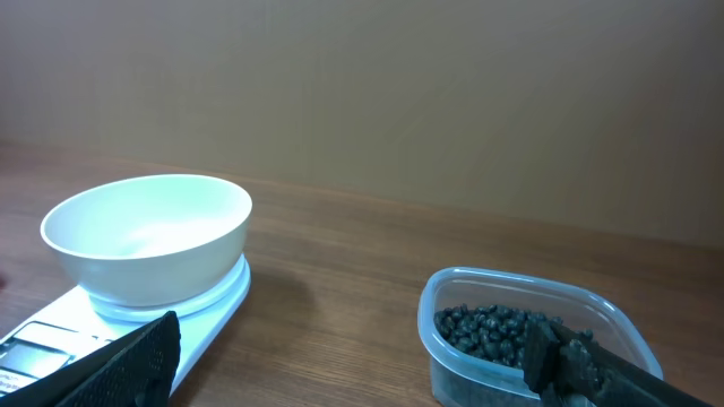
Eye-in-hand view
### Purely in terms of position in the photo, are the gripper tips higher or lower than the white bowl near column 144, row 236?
lower

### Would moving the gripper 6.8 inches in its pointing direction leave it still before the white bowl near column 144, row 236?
yes

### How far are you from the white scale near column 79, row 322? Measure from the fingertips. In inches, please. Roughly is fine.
13 inches

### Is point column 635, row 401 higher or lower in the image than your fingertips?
lower

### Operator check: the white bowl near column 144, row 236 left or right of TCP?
left

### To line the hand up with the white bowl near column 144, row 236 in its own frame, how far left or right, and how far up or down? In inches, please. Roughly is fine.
9 inches to the left and 5 inches down

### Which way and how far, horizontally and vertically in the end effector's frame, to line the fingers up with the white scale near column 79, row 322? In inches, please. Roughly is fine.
9 inches to the left and 6 inches down

